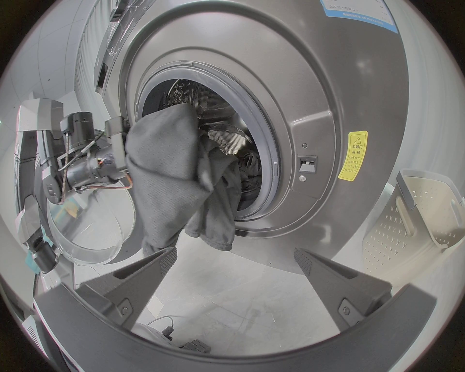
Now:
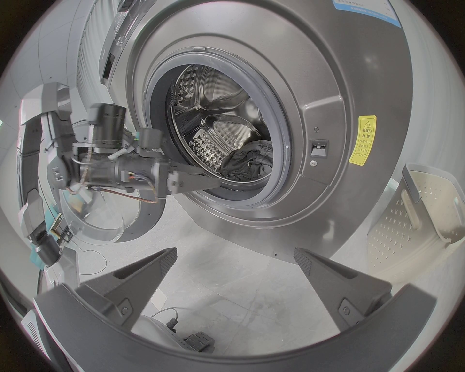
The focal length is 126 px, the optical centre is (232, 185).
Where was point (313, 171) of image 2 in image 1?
[303, 186]
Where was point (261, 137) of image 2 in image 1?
[254, 147]
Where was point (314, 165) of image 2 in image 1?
[303, 180]
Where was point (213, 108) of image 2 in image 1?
[208, 117]
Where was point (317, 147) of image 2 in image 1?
[306, 162]
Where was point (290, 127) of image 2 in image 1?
[278, 143]
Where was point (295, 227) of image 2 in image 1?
[287, 238]
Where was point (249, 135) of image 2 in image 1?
[243, 143]
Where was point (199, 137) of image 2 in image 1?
hidden
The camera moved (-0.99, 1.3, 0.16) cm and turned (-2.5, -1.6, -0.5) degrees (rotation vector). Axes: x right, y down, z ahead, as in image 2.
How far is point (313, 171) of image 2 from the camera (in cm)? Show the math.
In image 1: (303, 186)
Lens distortion: too large to triangulate
Estimated depth ~ 14.3 cm
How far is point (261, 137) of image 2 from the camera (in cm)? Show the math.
In image 1: (254, 147)
Lens distortion: small
Without the rotation = (254, 147) rotated by (2.5, 1.6, 0.5) degrees = (258, 141)
Disparity in y = 141 - 137 = 4 px, too small to triangulate
Estimated depth ~ 44.3 cm
